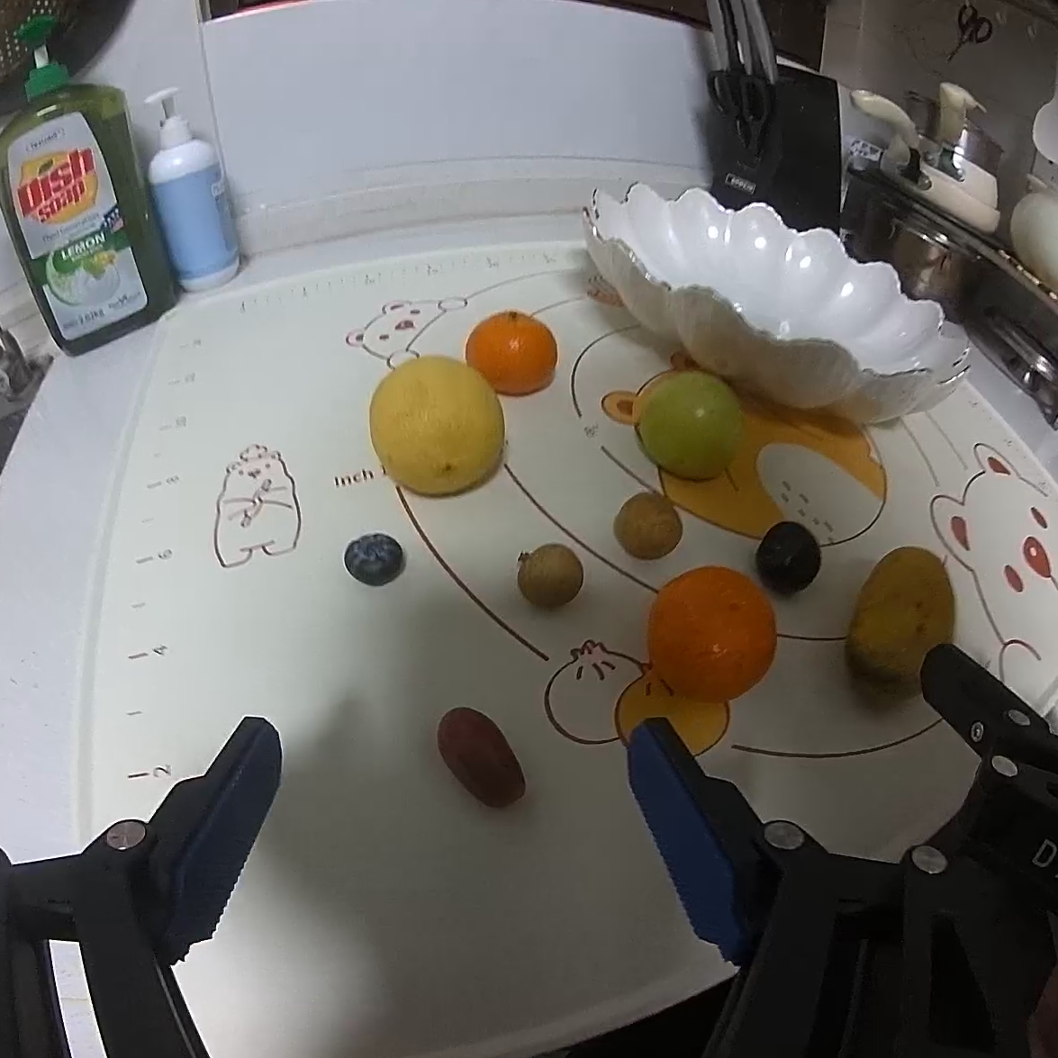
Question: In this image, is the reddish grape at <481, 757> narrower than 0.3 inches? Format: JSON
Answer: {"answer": false}

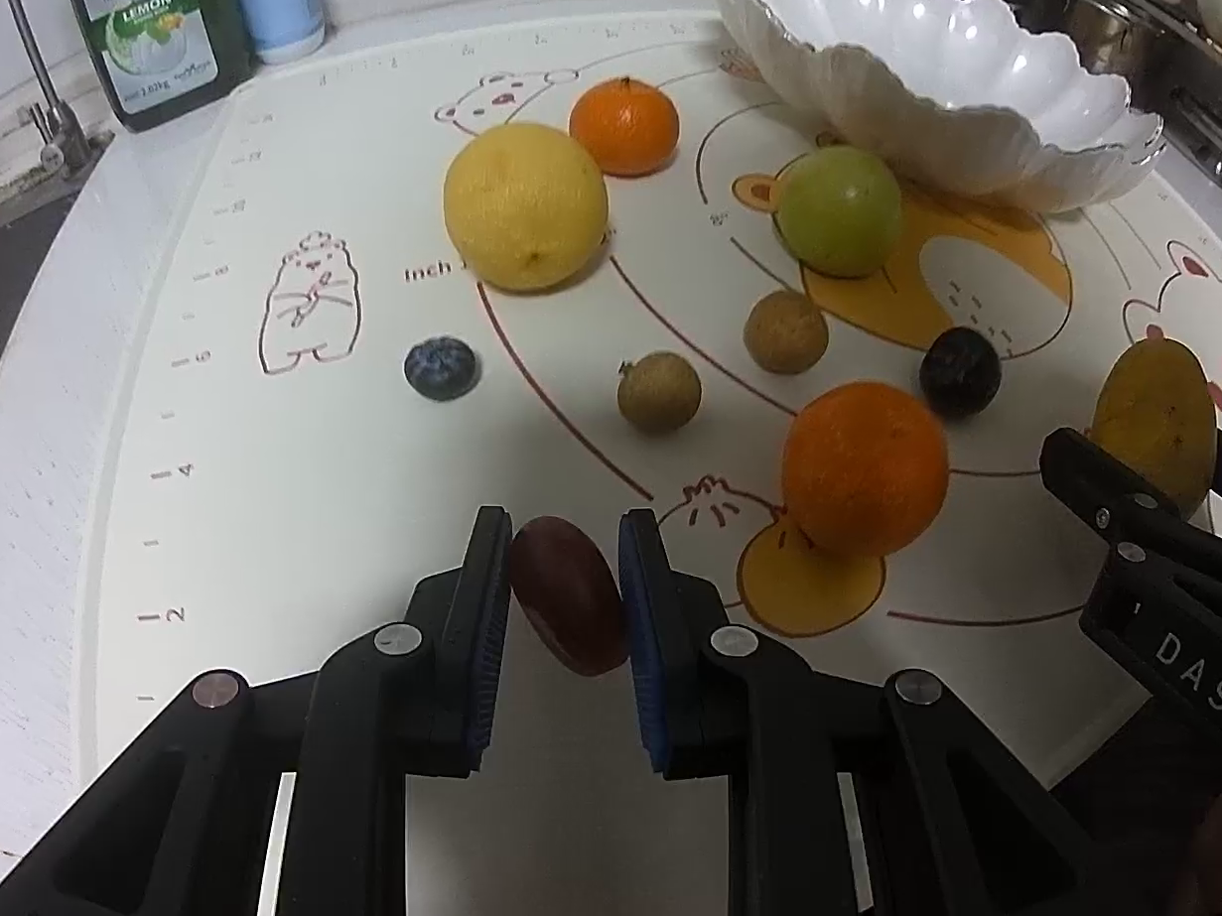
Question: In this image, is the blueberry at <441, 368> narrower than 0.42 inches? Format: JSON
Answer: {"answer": false}

